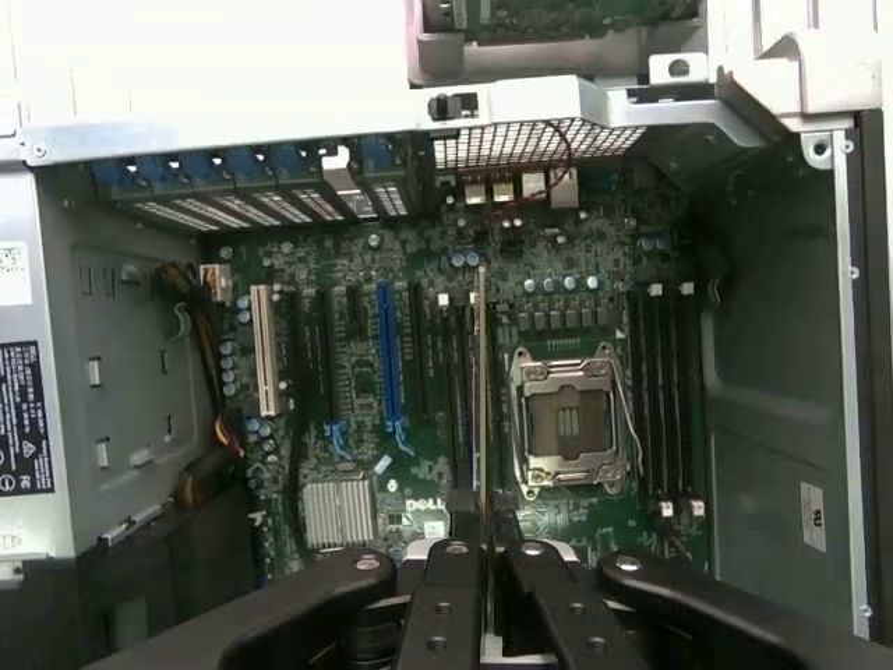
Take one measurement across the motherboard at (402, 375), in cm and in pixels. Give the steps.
Actual size ≈ 32.0 cm
Endpoints: (222, 384), (698, 362)
Apparent size = sqrt((698 - 222)^2 + (384 - 362)^2) = 477 px
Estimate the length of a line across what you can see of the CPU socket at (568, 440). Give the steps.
Actual size ≈ 8.3 cm
Endpoints: (563, 360), (571, 484)
Apparent size = sqrt((571 - 563)^2 + (484 - 360)^2) = 124 px
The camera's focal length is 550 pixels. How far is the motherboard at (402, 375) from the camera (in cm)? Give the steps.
Distance = focal length * actual size / apparent size = 550 * 32.0 / 477 = 36.9 cm
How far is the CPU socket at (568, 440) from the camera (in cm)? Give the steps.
Distance = focal length * actual size / apparent size = 550 * 8.3 / 124 = 36.8 cm
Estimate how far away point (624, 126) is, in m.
0.23
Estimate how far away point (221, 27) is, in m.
0.38
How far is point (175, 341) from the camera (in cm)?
33.1
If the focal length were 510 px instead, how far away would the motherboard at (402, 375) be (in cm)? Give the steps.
Distance = focal length * actual size / apparent size = 510 * 32.0 / 477 = 34.2 cm
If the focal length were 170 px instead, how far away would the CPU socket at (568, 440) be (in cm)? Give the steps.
Distance = focal length * actual size / apparent size = 170 * 8.3 / 124 = 11.4 cm
